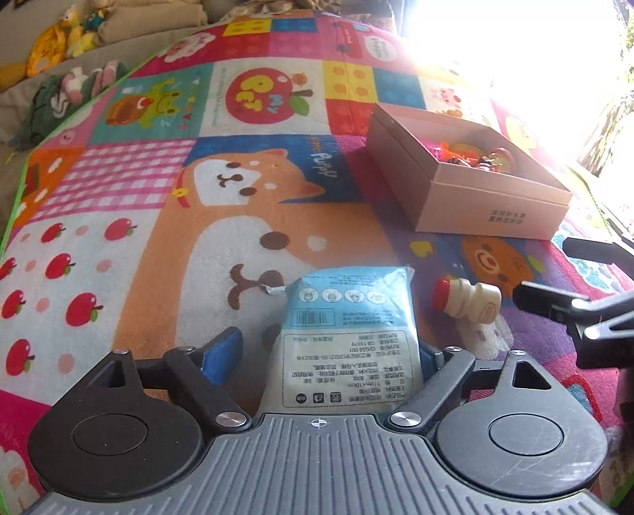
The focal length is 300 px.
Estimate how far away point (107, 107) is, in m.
0.376
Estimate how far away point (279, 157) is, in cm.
34.3
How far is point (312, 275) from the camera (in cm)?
13.7
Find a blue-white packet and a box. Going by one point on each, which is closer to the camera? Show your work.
Blue-white packet: at (344, 353), depth ~ 10.6 cm
Box: at (441, 197), depth ~ 23.1 cm
Depths: 10.6 < 23.1
Closer: blue-white packet
